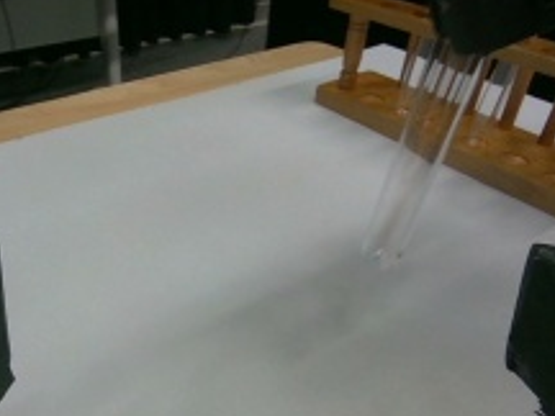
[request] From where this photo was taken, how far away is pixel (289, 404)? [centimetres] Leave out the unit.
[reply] 22.4
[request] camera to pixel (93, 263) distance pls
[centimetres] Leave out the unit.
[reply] 28.3
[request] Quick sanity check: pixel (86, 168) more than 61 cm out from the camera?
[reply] No
